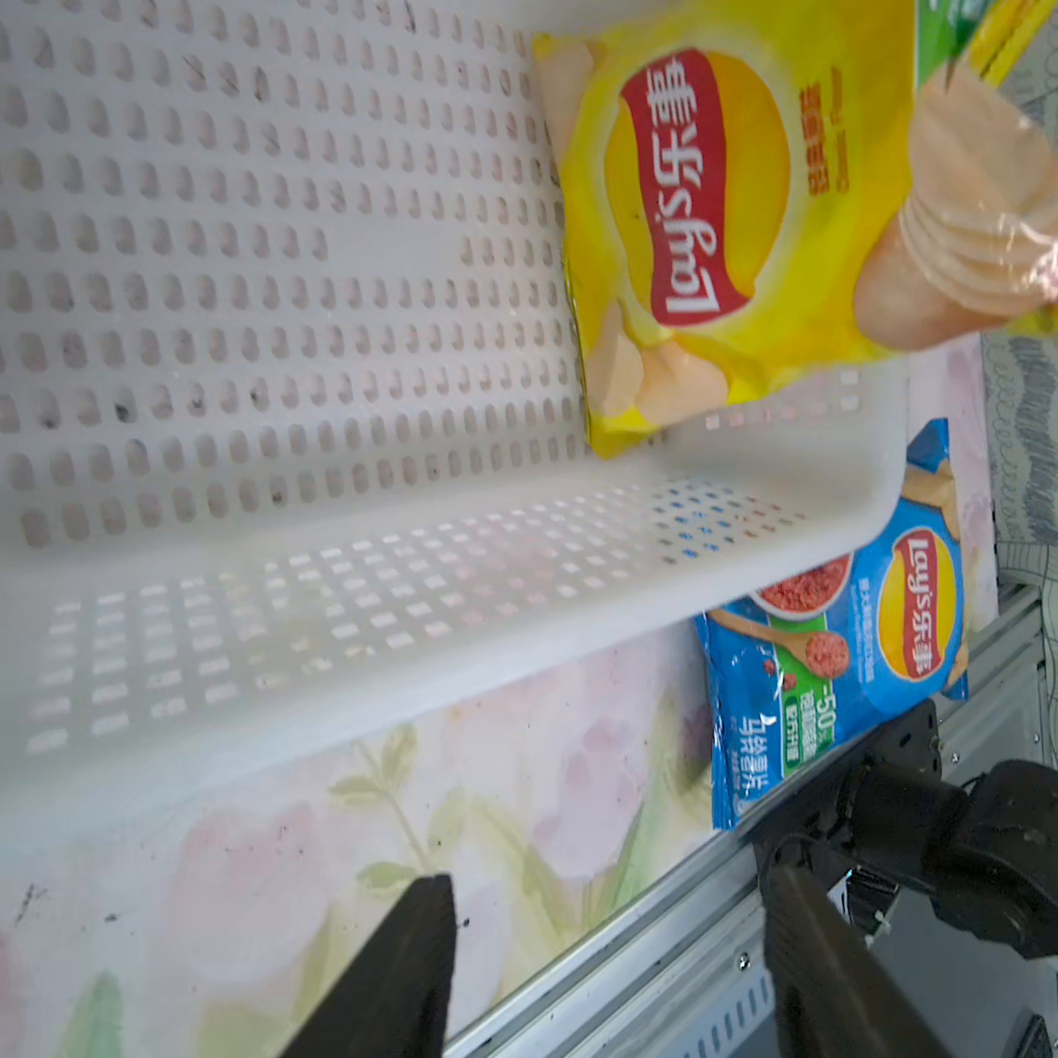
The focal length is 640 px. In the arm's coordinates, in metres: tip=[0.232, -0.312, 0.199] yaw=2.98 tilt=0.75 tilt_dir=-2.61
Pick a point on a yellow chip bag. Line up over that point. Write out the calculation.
Yellow chip bag: pixel (814, 214)
Spot straight below the gripper: (336, 685)
Gap right in the picture ≈ 0.110 m
Gap up in the picture ≈ 0.145 m
Picture right, in the arm's axes = (cos(yaw), sin(yaw)) = (cos(2.98), sin(2.98)) = (-0.987, 0.161)
Picture up, in the arm's axes = (-sin(yaw), cos(yaw)) = (-0.161, -0.987)
Move = gap right × picture right + gap up × picture up = 0.110 × (-0.987, 0.161) + 0.145 × (-0.161, -0.987) = (-0.132, -0.125) m
Goal = tip + move = (0.232, -0.312) + (-0.132, -0.125) = (0.100, -0.437) m
Distance to move = √((-0.132)² + (-0.125)²) = 0.182 m
Already lined up (within 0.02 m)? 0.182 ≥ 0.02, so no
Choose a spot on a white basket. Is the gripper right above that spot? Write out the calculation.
White basket: pixel (166, 488)
Spot straight below the gripper: (336, 685)
Gap right in the picture ≈ -0.053 m
Gap up in the picture ≈ 0.068 m
Picture right, in the arm's axes = (cos(yaw), sin(yaw)) = (cos(2.98), sin(2.98)) = (-0.987, 0.161)
Picture up, in the arm's axes = (-sin(yaw), cos(yaw)) = (-0.161, -0.987)
Move = gap right × picture right + gap up × picture up = -0.053 × (-0.987, 0.161) + 0.068 × (-0.161, -0.987) = (0.041, -0.076) m
Goal = tip + move = (0.232, -0.312) + (0.041, -0.076) = (0.273, -0.388) m
Distance to move = √(0.041² + (-0.076)²) = 0.086 m
Lined up (within 0.02 m)? 0.086 ≥ 0.02, so no
